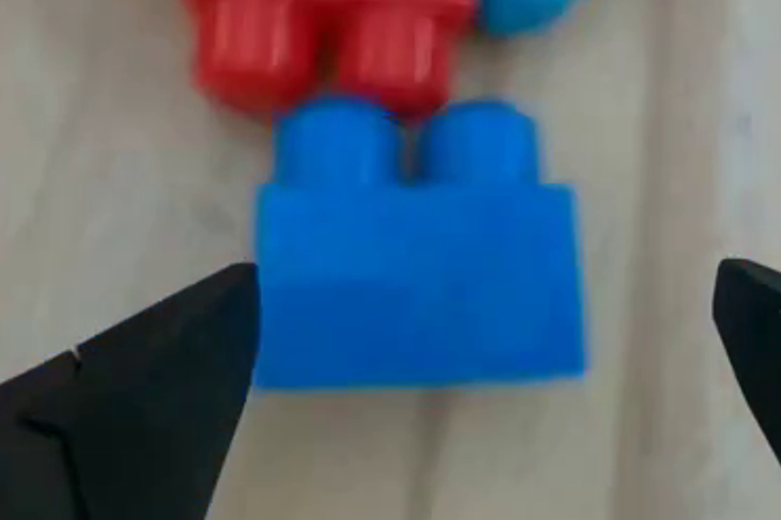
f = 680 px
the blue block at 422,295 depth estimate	0.135 m.
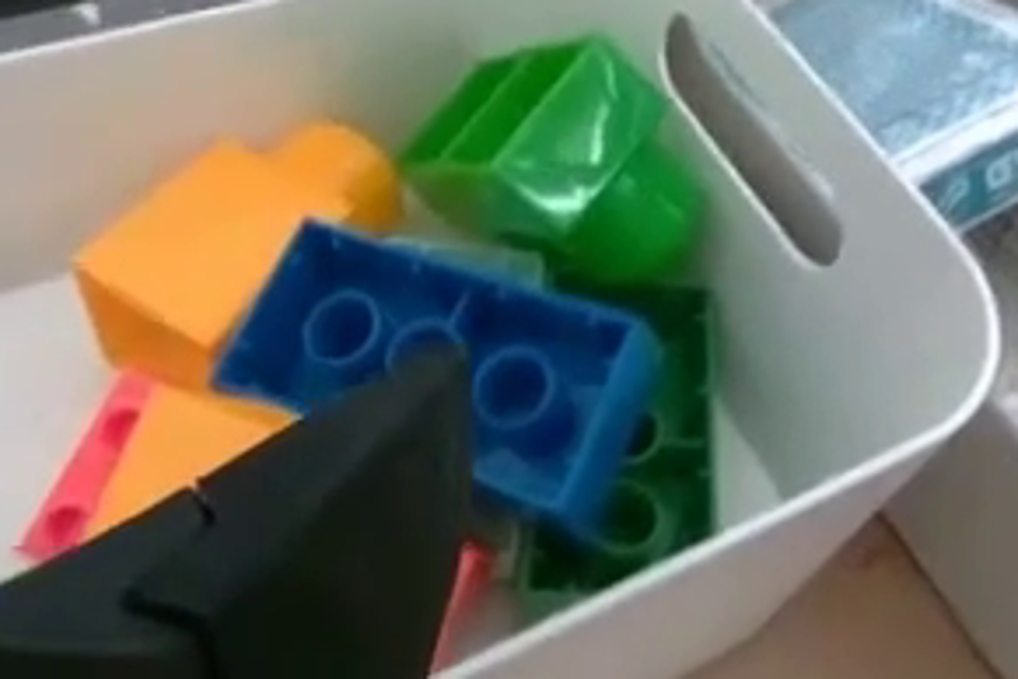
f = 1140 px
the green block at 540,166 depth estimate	0.187 m.
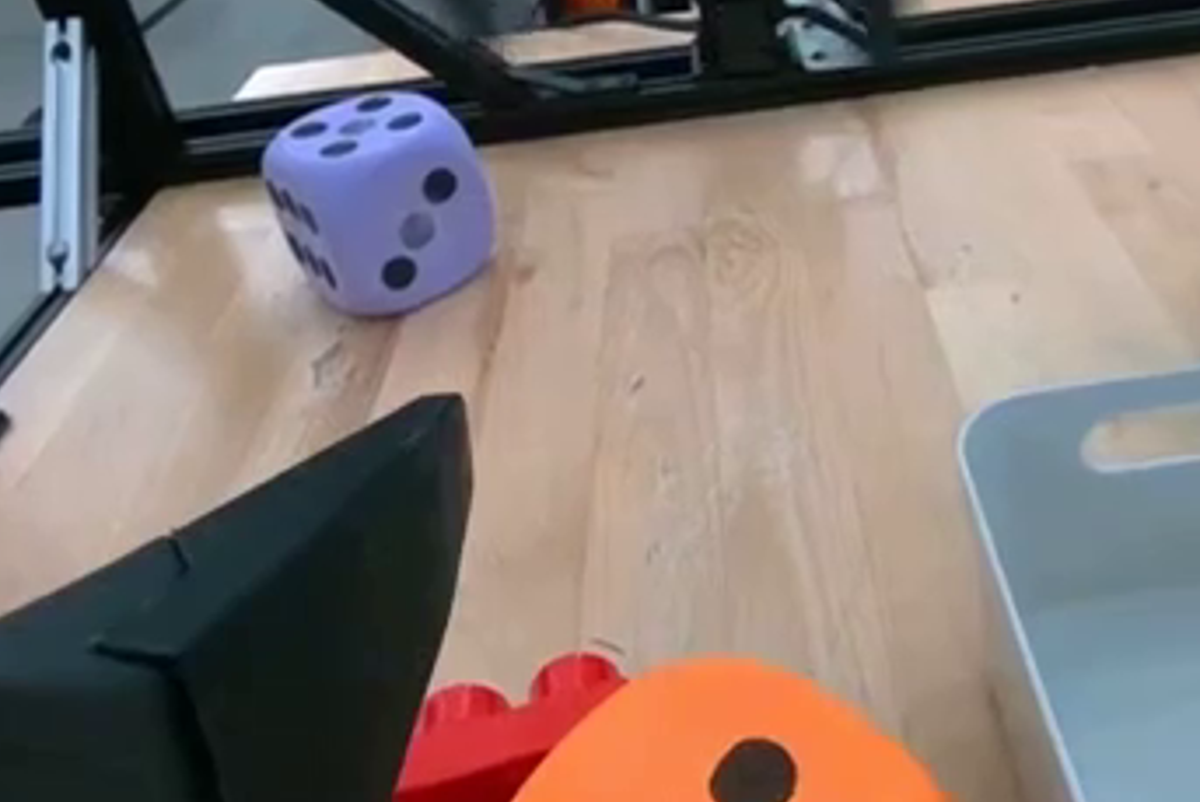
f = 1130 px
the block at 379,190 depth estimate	0.493 m.
